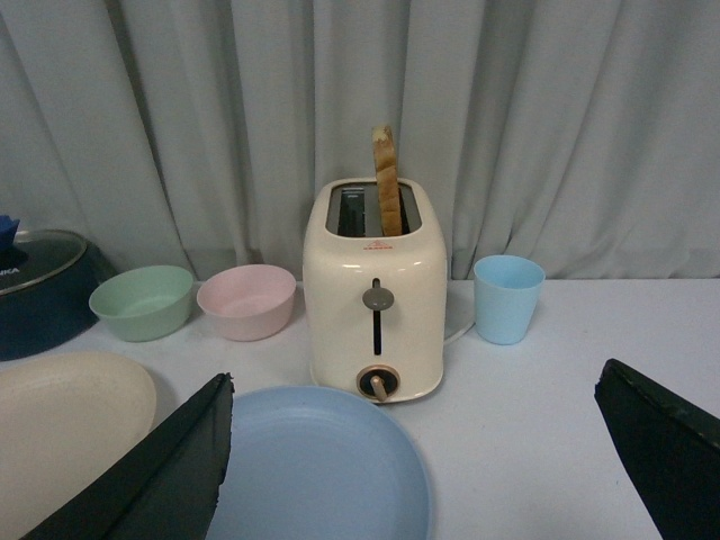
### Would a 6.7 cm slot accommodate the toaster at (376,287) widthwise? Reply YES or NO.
NO

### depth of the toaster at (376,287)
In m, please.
0.358 m

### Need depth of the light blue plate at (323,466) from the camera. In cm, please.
37.7 cm

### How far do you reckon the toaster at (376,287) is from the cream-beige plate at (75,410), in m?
0.327 m

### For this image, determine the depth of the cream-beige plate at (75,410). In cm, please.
43.7 cm

